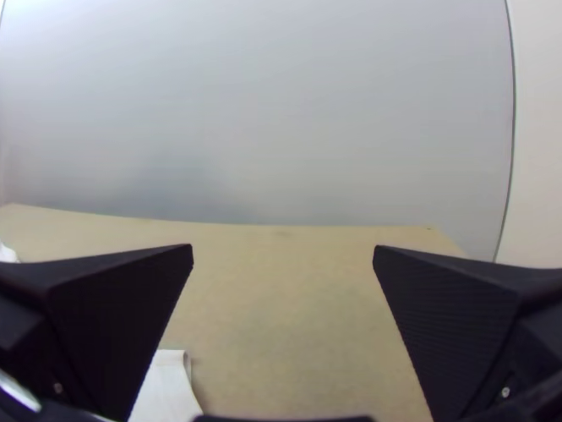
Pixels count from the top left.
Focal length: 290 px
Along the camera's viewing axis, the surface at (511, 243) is 0.664 meters out.
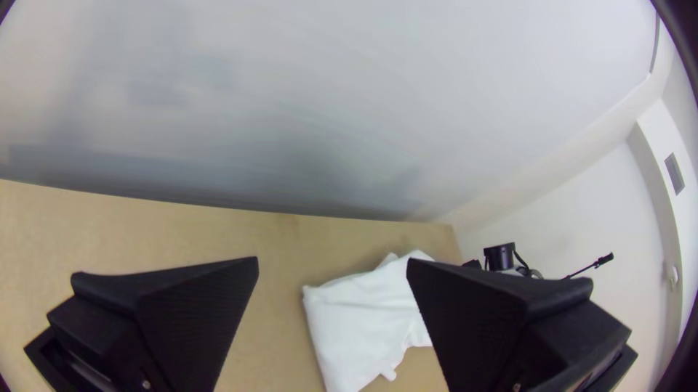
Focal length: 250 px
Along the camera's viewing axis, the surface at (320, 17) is 0.232 meters out.
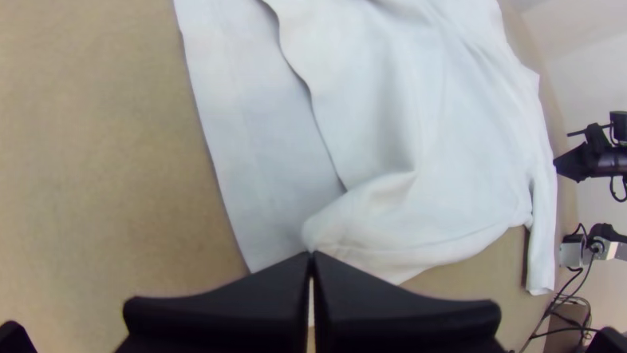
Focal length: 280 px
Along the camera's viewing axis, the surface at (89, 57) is 0.122 meters out.
